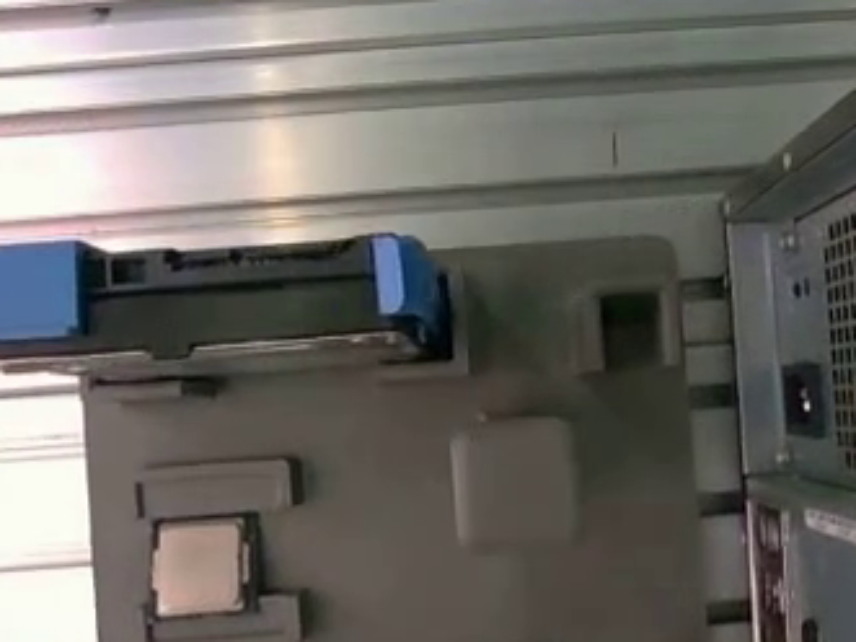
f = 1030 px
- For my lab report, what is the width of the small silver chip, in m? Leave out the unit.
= 0.034
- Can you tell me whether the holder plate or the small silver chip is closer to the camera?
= holder plate
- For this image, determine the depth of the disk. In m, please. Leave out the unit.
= 0.223
